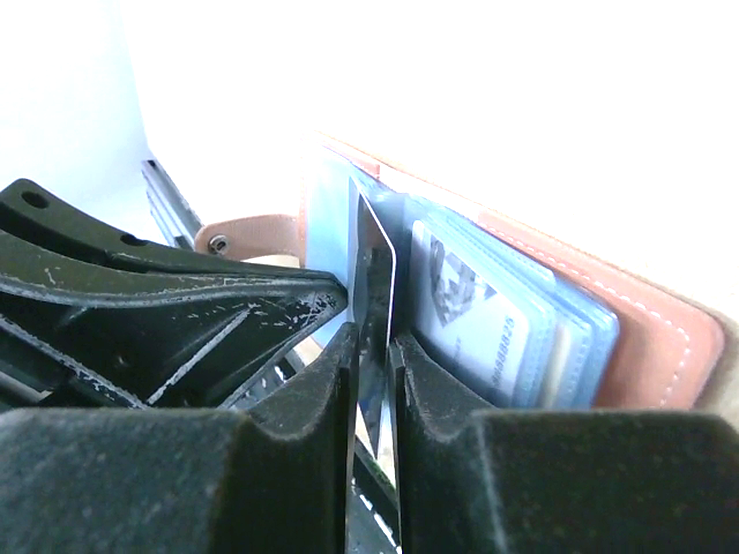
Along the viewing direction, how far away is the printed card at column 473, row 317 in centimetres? The camera is 10 cm from the printed card at column 473, row 317.
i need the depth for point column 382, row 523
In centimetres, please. Roughly 21 cm from the viewpoint.
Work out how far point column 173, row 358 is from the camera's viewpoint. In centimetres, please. 16 cm, roughly.
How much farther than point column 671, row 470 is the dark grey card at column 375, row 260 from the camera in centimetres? 11 cm more distance.
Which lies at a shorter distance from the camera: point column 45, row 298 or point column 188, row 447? The nearer one is point column 188, row 447.
